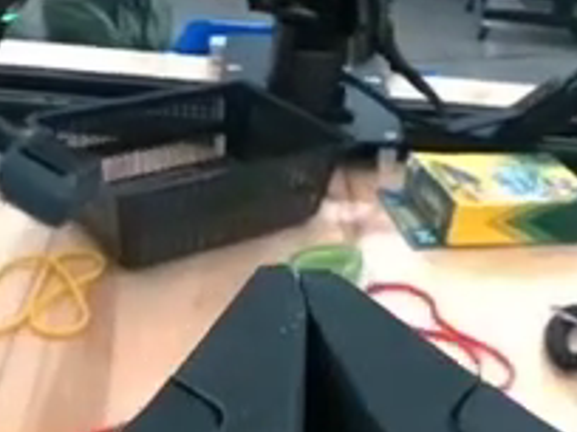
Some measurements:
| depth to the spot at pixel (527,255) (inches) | 21.0 |
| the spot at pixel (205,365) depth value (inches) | 3.1 |
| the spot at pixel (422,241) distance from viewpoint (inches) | 20.9 |
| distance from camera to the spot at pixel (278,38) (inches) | 23.7 |
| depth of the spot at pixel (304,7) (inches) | 22.8 |
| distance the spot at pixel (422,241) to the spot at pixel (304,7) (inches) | 6.6 |
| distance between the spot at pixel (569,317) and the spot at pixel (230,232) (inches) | 7.0 |
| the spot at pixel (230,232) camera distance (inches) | 19.7 |
